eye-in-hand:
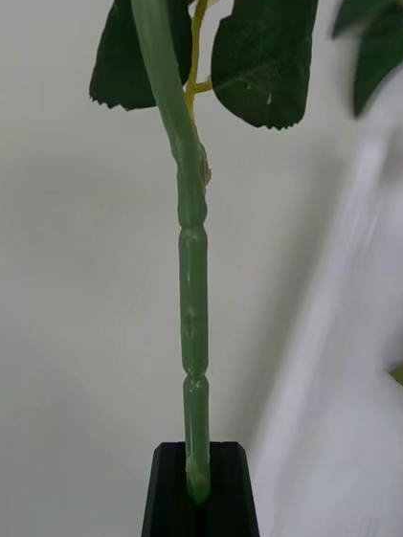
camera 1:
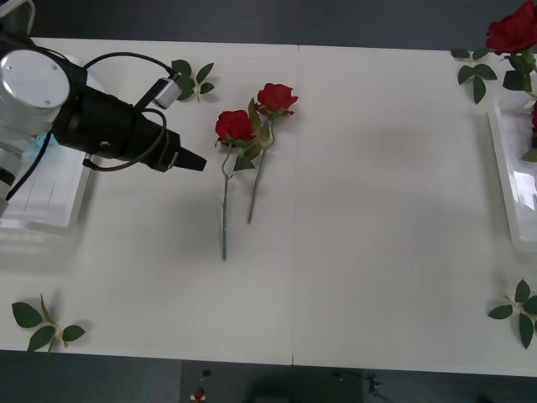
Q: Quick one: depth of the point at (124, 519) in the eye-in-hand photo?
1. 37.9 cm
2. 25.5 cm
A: 2
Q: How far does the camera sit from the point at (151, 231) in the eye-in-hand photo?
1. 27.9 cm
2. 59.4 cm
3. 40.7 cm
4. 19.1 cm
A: 1
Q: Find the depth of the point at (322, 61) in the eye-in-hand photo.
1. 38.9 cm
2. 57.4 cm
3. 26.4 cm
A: 3
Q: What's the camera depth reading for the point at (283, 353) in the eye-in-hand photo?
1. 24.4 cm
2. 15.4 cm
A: 1
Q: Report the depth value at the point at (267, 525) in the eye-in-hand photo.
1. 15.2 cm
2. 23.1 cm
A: 2
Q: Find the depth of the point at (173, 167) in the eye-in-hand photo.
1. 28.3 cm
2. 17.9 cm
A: 1
